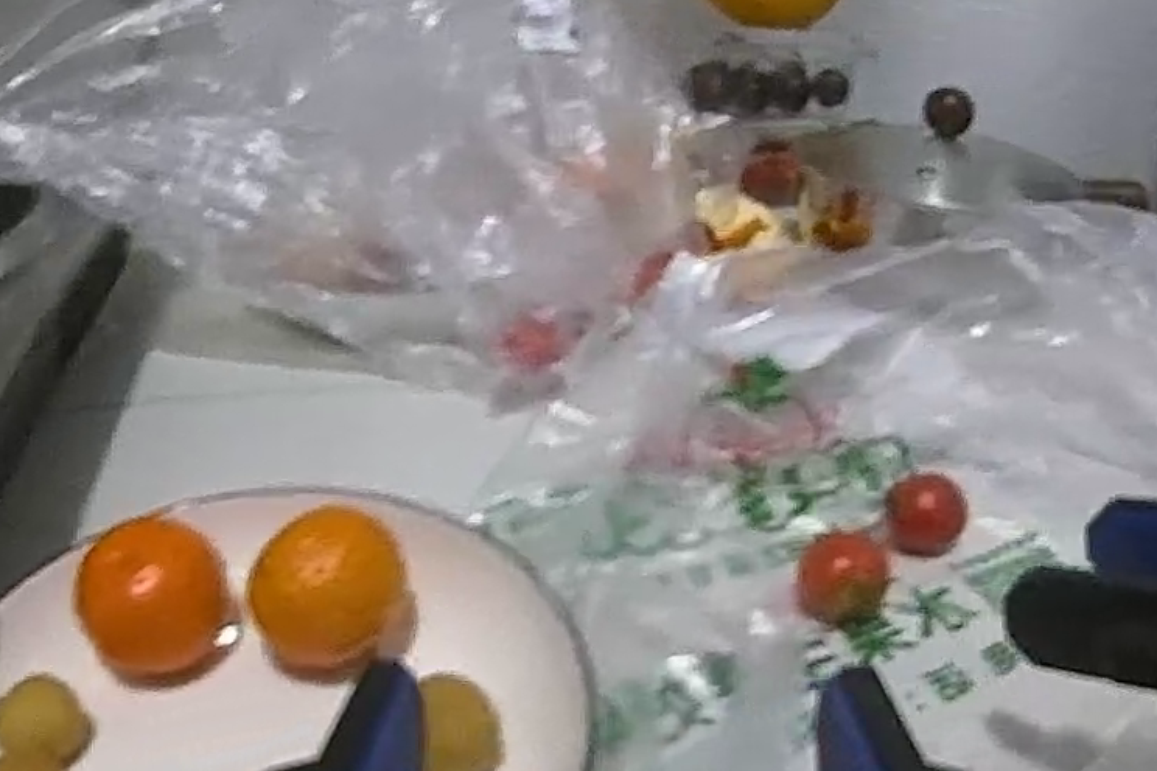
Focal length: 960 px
Operator: Would the NumPy slice img[:, img.shape[1] // 2:] include the part of the round white ceramic plate at (171, 762)? Return JSON.
Robot: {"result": "no"}
Operator: To get the round white ceramic plate at (171, 762) more centred, should the arm rotate the camera a bit left? Return JSON.
Robot: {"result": "yes"}
